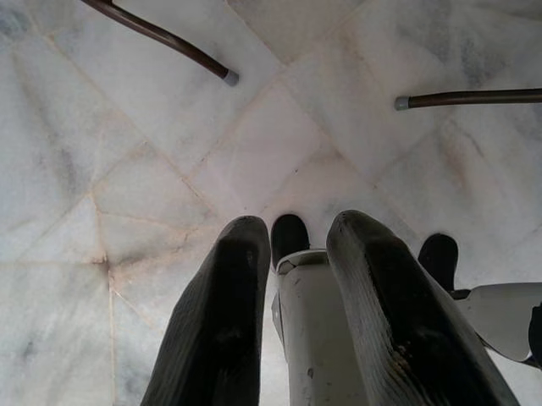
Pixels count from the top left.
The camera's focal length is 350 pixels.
Question: Check whether the distance from the camera to point (330, 27) is below 1 metre.
Answer: yes

Question: Check whether the distance from the camera to point (402, 133) is below 1.2 metres.
Answer: yes

Question: Check whether the distance from the camera to point (13, 259) is below 0.31 metres.
Answer: no

Question: Check whether the distance from the camera to point (406, 251) is below 0.2 metres.
Answer: yes

Question: Check whether the distance from the camera to point (117, 380) is below 2 metres.
Answer: yes

